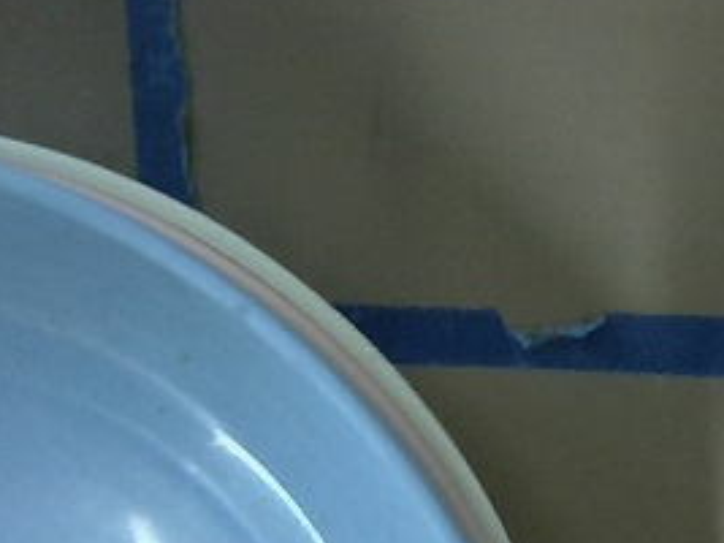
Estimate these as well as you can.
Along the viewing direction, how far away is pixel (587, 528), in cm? About 22.2 cm.
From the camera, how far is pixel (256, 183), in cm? Close to 22.3 cm.
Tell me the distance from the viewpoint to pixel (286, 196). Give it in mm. It's 223 mm away.
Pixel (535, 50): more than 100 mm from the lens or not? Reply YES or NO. YES
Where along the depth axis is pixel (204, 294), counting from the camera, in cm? Its depth is about 19.6 cm.
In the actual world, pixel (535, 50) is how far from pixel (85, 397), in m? Close to 0.097 m.
